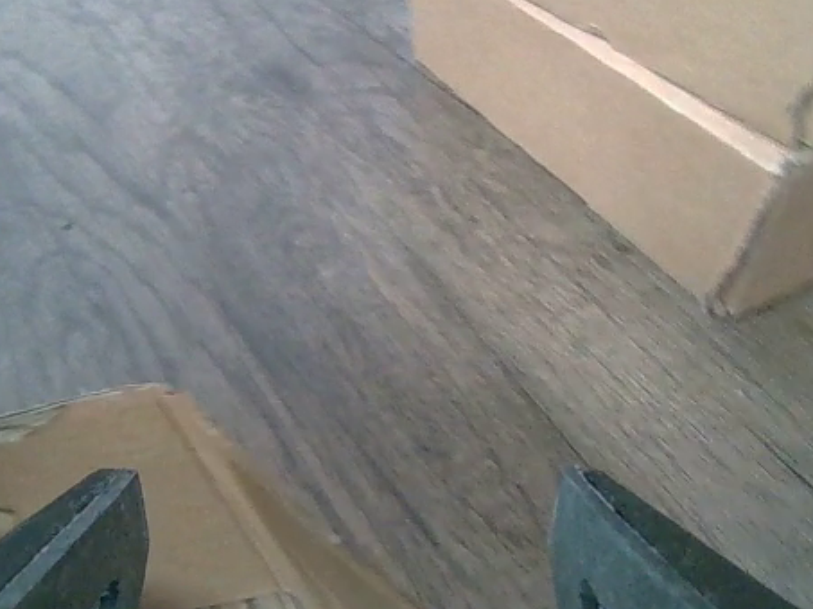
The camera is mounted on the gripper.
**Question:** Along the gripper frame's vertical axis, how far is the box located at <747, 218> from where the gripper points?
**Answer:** 0.002 m up

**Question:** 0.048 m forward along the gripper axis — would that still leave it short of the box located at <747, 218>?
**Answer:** Yes

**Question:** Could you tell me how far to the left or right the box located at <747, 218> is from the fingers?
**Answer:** 0.108 m right

